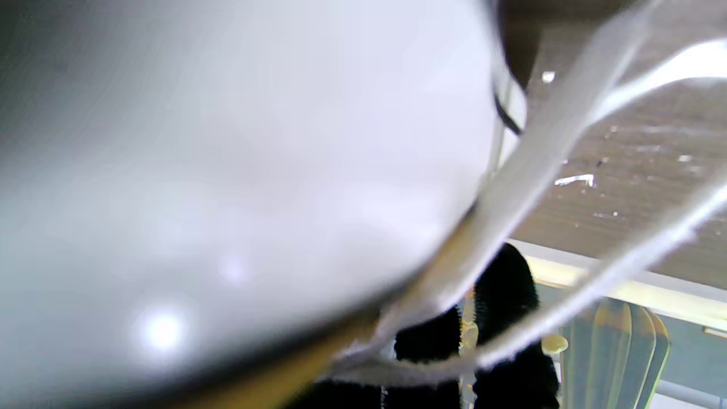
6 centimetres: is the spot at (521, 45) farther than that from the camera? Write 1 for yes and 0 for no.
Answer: 1
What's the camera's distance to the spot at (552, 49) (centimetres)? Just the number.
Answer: 10.4
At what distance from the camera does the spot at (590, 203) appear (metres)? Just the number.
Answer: 0.232
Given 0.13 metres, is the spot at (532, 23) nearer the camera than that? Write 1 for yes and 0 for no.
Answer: 1
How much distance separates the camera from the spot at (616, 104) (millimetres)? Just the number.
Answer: 121
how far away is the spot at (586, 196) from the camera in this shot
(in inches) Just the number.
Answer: 8.8
